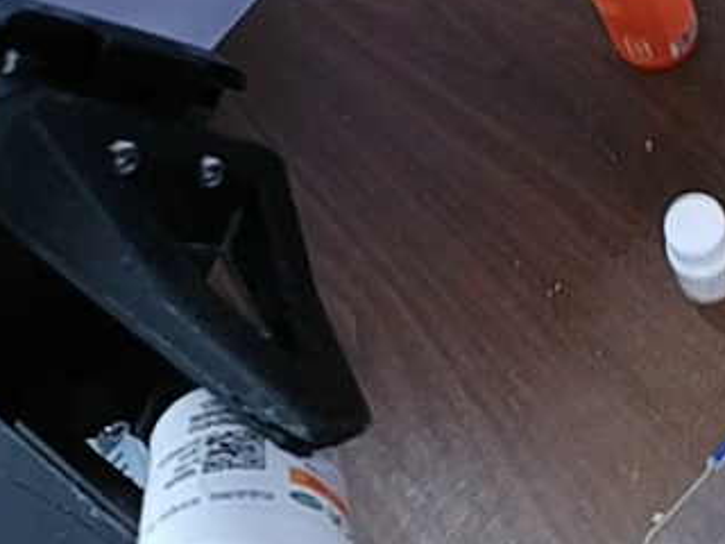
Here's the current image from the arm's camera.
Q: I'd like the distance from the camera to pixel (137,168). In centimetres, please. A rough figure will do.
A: It's 14 cm away.
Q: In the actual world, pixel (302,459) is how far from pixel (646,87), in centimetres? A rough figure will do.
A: About 37 cm apart.
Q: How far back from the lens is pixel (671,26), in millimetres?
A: It's about 380 mm away.
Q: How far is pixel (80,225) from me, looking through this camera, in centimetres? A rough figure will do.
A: Estimated at 12 cm.
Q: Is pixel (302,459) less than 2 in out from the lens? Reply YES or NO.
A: NO
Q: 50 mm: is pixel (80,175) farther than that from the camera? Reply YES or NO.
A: YES
